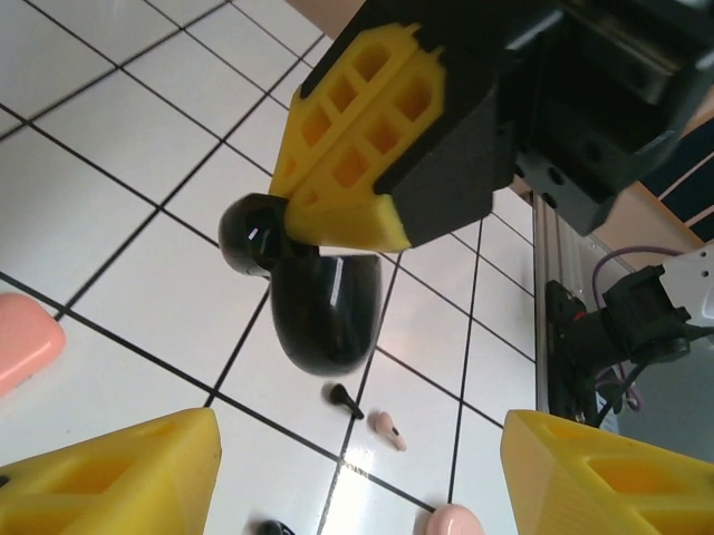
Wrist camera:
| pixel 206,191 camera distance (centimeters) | 35 |
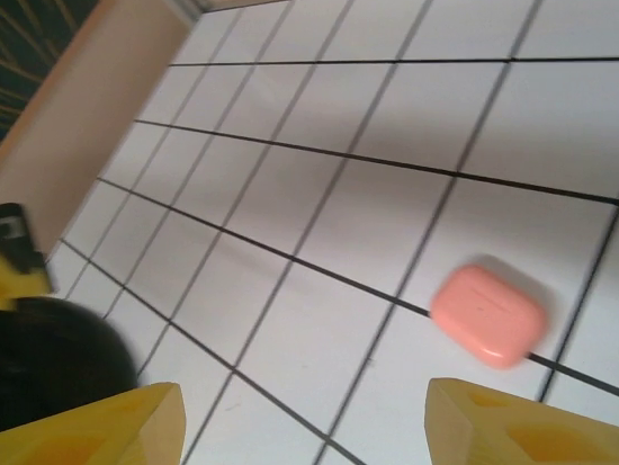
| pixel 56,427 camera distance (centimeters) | 7 |
